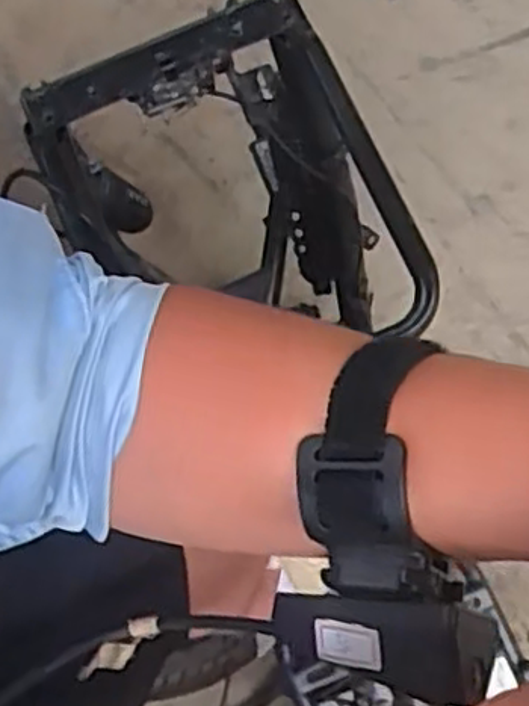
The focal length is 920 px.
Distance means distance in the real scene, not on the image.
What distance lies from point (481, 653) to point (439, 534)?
0.038m

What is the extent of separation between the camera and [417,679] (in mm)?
301

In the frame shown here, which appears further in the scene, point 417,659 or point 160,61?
point 160,61

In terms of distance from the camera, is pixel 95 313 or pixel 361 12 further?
pixel 361 12

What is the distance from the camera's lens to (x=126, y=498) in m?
0.357

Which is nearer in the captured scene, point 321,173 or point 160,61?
point 160,61

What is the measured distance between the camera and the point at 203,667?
92.4 centimetres

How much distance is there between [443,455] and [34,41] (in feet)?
3.232

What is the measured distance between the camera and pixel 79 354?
0.327 m

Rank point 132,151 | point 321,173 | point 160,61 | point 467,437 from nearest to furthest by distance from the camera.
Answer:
point 467,437
point 160,61
point 321,173
point 132,151

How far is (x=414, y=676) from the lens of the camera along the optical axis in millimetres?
301

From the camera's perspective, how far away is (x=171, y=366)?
344 mm

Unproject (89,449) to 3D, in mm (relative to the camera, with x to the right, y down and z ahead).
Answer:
(-63, 35, 330)

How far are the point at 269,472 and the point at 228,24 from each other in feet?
1.299

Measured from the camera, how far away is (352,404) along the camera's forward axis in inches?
11.93

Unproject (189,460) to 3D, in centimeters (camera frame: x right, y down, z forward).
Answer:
(-2.7, 3.9, 33.8)

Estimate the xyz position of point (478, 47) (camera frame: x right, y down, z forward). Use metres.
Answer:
(0.273, -0.390, 1.169)

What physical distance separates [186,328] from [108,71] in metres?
0.328

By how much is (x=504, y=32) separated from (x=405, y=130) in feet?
0.636

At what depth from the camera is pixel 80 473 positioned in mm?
337

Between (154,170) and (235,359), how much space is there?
2.644 ft

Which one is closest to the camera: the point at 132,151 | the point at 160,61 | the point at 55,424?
the point at 55,424

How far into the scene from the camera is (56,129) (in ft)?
2.019
